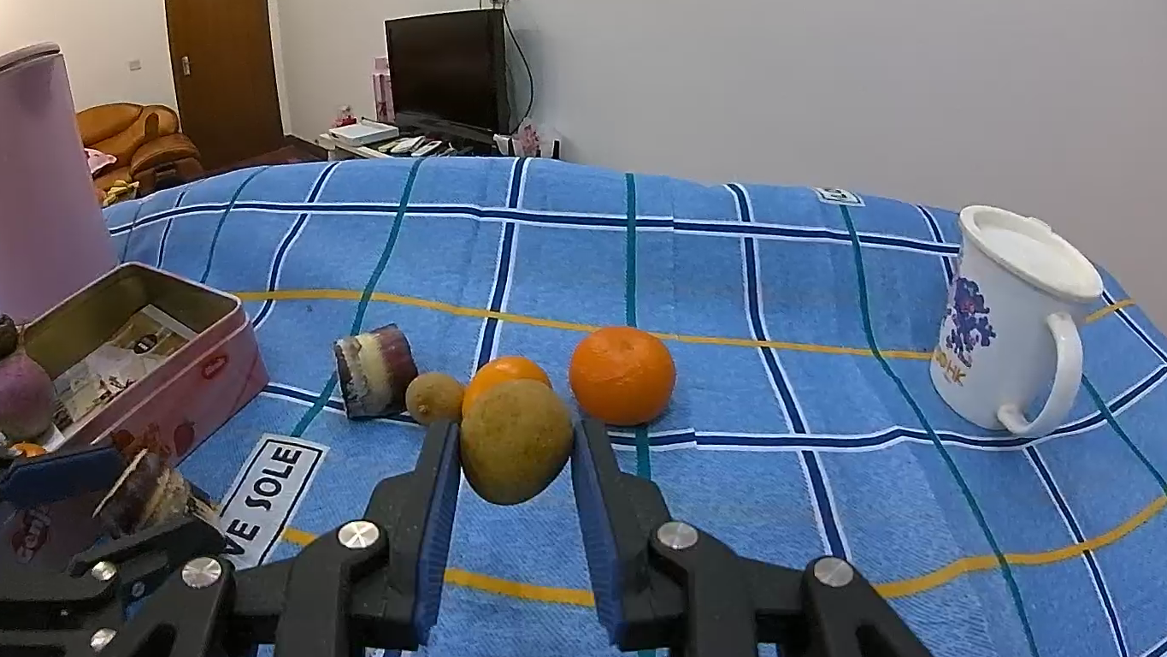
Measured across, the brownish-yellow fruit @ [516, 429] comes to 1 inch.
